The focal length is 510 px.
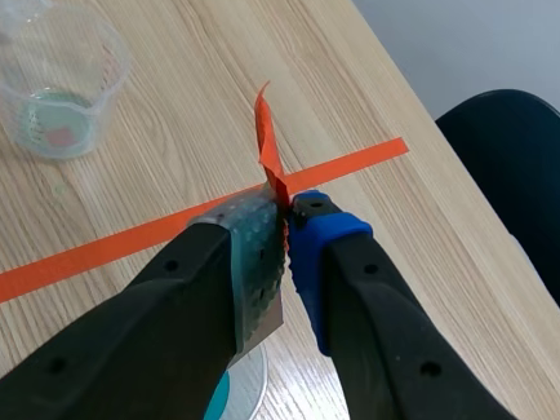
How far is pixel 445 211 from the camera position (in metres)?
0.529

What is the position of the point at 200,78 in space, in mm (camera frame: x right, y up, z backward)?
(-76, 127, -496)

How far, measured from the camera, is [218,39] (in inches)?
20.71

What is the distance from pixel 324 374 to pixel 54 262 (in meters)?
0.220

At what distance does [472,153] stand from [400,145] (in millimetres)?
108

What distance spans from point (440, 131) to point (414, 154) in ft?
0.196

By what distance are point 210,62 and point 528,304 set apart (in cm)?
41.3

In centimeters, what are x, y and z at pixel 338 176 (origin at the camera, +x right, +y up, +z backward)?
(5.9, 3.4, -50.1)

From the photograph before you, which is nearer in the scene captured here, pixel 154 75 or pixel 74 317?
pixel 74 317

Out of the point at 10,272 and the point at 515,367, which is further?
the point at 515,367

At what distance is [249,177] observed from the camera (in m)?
0.466

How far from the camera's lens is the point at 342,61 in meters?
0.574

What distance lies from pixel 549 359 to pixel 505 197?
189 millimetres

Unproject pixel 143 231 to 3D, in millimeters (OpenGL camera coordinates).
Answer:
(-106, -17, -412)

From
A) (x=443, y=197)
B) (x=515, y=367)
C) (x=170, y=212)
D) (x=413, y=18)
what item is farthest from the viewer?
(x=413, y=18)

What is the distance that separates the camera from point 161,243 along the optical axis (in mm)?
413

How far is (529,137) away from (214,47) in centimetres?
36.5

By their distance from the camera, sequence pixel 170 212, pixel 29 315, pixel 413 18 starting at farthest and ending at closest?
pixel 413 18
pixel 170 212
pixel 29 315

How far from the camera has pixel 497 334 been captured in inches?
18.96

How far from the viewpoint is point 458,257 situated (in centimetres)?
50.7

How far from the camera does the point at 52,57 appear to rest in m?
0.453

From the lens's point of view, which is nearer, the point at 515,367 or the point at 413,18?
the point at 515,367

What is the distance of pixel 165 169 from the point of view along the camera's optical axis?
0.442 metres
